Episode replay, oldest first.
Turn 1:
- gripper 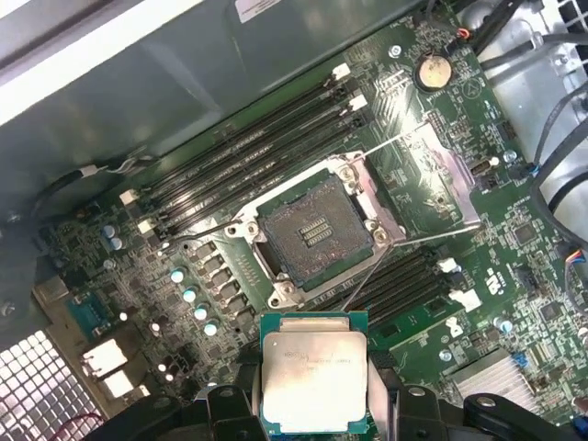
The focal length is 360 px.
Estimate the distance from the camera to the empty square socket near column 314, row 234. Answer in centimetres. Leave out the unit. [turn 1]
24.0
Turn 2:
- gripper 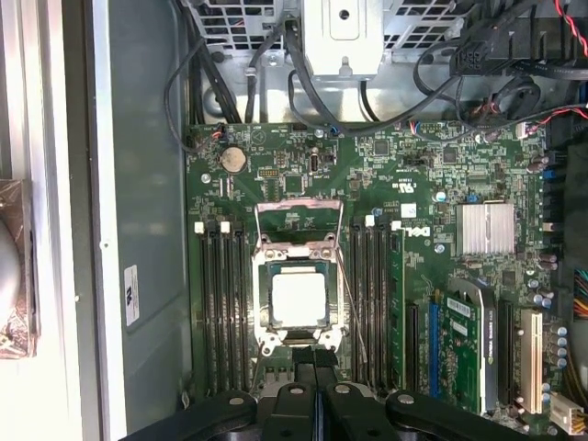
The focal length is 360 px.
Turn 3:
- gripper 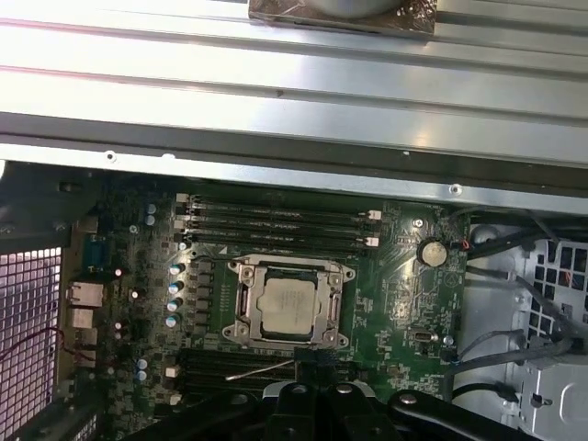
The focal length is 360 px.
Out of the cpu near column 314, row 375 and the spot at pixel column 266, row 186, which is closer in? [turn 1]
cpu near column 314, row 375
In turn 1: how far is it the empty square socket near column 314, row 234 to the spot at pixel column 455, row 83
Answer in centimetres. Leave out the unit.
13.3
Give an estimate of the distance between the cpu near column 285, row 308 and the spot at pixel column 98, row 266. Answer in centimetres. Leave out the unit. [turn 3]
15.4
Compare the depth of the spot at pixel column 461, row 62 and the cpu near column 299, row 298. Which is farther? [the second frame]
cpu near column 299, row 298
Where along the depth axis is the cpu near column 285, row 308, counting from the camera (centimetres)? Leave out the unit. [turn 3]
29.1
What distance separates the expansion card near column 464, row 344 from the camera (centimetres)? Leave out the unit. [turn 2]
25.9
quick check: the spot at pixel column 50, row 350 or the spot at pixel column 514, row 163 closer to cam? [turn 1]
spot at pixel column 50, row 350
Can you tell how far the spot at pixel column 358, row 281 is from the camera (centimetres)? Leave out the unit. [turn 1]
24.4
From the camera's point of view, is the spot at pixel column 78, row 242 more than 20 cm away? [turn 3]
Yes
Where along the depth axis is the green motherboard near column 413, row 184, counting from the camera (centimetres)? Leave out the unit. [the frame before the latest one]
30.8
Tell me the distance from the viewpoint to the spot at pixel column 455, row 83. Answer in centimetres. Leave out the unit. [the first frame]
23.2
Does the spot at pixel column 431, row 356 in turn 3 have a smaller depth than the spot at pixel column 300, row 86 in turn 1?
No
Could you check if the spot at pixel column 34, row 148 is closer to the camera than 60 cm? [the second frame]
Yes
